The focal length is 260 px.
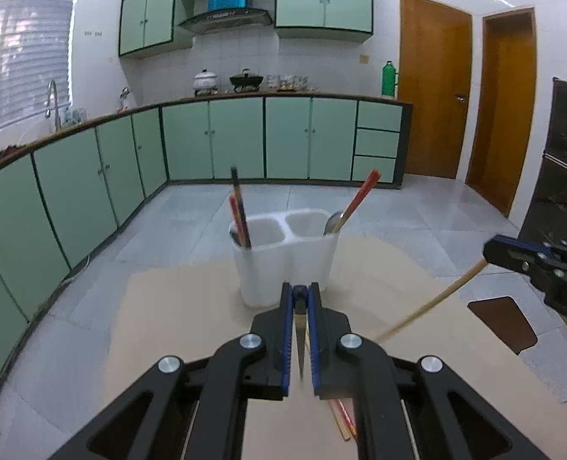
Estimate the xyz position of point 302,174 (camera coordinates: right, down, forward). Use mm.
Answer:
(154, -474, 2176)

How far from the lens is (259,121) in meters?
1.97

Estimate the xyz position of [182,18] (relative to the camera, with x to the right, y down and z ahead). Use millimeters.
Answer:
(-990, -1971, 1714)

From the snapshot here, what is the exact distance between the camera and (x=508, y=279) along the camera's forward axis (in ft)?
3.52

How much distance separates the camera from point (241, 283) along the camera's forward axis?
14.19 inches

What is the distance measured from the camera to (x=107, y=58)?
1599 millimetres

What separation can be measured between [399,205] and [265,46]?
1.94m

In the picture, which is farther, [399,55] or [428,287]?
[399,55]

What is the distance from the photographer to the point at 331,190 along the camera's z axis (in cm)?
210.5

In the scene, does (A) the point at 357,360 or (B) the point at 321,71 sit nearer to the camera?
(A) the point at 357,360

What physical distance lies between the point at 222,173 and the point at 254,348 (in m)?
2.29

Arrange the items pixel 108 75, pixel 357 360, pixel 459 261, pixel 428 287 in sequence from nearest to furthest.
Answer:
pixel 357 360 < pixel 428 287 < pixel 459 261 < pixel 108 75

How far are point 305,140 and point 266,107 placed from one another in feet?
1.38

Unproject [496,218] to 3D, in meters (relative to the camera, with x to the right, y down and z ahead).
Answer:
(1.842, -0.099, 1.721)

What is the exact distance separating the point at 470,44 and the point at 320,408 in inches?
132.34

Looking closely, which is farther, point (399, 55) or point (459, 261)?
point (399, 55)

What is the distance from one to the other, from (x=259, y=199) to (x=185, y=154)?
0.84 metres

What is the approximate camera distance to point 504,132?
1.84 metres

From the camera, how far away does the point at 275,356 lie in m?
0.07

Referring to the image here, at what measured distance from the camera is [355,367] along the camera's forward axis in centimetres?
6.8

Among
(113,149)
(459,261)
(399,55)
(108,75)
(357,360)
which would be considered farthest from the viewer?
(399,55)

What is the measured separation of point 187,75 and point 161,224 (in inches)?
66.40

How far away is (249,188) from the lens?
216.7cm
